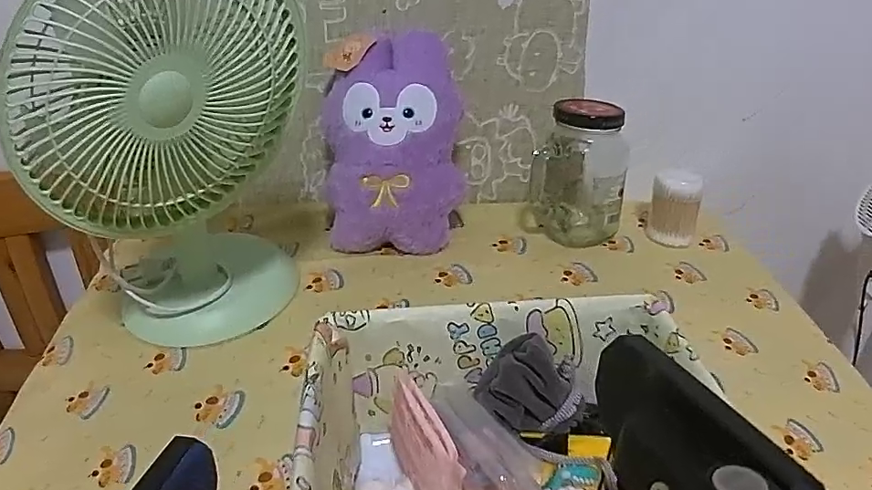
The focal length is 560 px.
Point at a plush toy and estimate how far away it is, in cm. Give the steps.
Location: (391, 115)
Edge pixels: (330, 146), (454, 140)
Size in pixels = √((454 − 330)² + (146 − 140)²) = 124 px
True size ≈ 12.2 cm
Distance from the camera = focal length × true size ÷ size in pixels = 560 × 12.2 ÷ 124 = 55.1 cm
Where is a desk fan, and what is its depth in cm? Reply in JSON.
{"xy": [147, 90], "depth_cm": 28.4}
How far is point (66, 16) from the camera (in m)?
0.245
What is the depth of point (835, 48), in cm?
58.9
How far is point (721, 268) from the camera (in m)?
0.534
